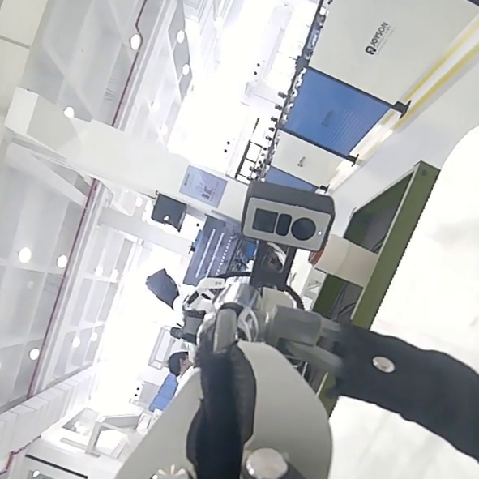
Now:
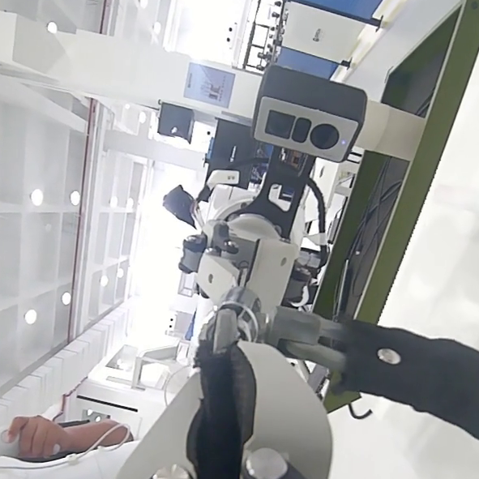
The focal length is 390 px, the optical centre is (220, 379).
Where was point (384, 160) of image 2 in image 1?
[342, 285]
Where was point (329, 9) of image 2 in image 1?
[314, 142]
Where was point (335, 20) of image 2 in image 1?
[318, 152]
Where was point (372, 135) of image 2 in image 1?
[334, 262]
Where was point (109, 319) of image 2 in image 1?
[75, 380]
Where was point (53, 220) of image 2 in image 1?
[36, 278]
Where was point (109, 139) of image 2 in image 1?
[104, 215]
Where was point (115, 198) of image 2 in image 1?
[101, 267]
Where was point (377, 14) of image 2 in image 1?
[354, 152]
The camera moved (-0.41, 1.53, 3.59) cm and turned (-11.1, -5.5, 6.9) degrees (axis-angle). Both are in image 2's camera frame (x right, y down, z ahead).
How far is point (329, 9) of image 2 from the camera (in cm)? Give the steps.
Same point in image 1: (314, 142)
Lens distortion: too large to triangulate
Depth by eye ≈ 319.4 cm
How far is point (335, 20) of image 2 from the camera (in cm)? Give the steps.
Same point in image 1: (318, 152)
Lens distortion: too large to triangulate
Depth by eye ≈ 333.8 cm
